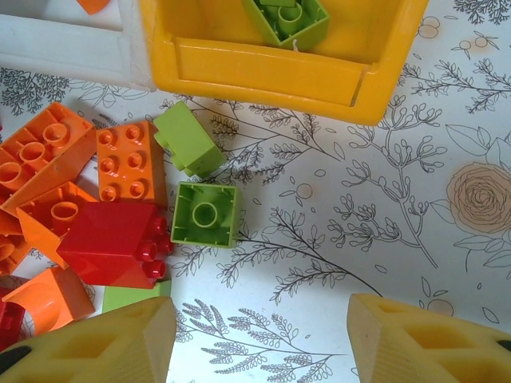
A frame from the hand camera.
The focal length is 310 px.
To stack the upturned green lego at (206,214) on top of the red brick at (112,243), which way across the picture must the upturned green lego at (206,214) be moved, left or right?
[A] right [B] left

[B]

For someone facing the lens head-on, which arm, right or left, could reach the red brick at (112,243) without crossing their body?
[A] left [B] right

[B]

